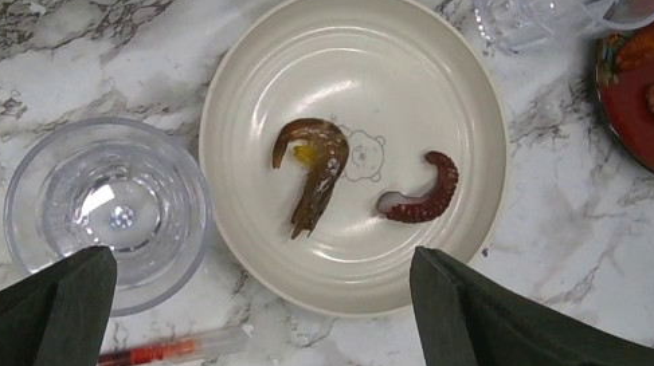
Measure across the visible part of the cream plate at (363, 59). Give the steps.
Actual span ≈ 19.6 cm
Edges: (226, 239), (477, 57)
Apparent span = √((477 - 226)² + (239 - 57)²) = 310 px
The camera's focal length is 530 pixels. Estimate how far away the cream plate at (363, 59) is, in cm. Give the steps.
Depth = focal length · actual span / apparent span = 530 · 19.6 / 310 = 33.5 cm
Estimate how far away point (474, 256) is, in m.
0.331
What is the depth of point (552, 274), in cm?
37.9
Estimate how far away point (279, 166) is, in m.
0.316
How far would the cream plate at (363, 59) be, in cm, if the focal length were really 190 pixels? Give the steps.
Depth = focal length · actual span / apparent span = 190 · 19.6 / 310 = 12.0 cm
